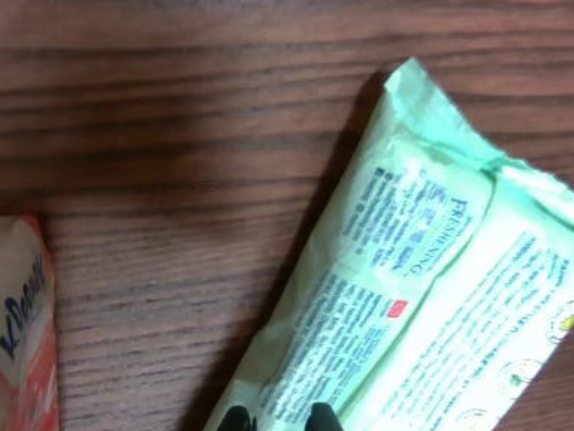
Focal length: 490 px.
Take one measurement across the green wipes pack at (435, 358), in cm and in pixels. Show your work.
True size ~ 7.0 cm
Endpoints: (288, 279), (515, 401)
Size in pixels = sqrt((515 - 288)**2 + (401 - 279)**2) = 258 px
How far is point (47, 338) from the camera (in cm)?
11.0
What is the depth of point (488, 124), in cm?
12.9
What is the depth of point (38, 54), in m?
0.101
